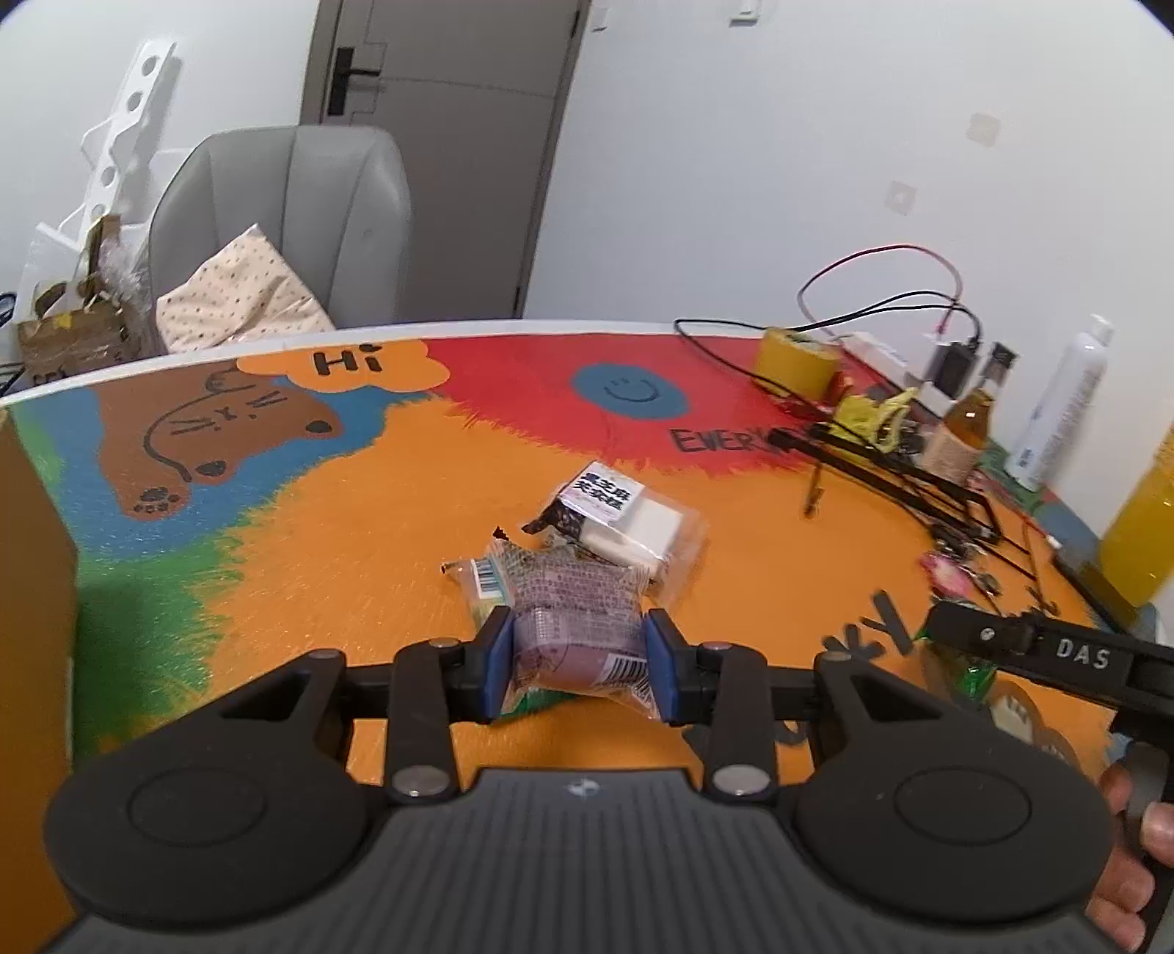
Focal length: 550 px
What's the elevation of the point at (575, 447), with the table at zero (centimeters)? around 0.0 cm
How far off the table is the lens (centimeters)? around 18.8 cm
